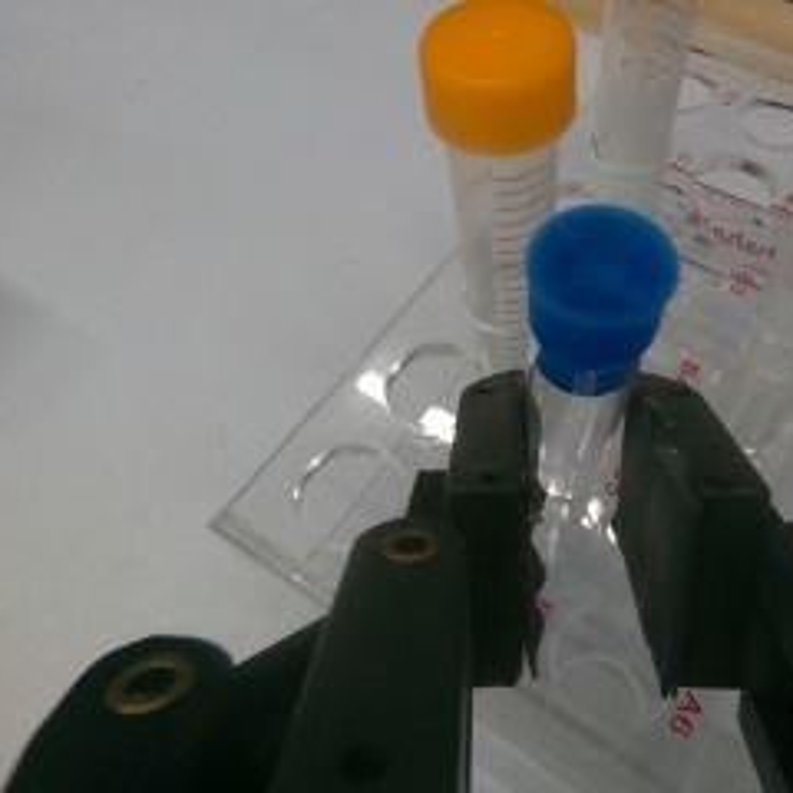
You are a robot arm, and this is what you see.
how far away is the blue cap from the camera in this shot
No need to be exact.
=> Close to 7 centimetres.
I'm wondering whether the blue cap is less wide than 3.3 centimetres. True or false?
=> true
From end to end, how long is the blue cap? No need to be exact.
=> 2 centimetres or so.
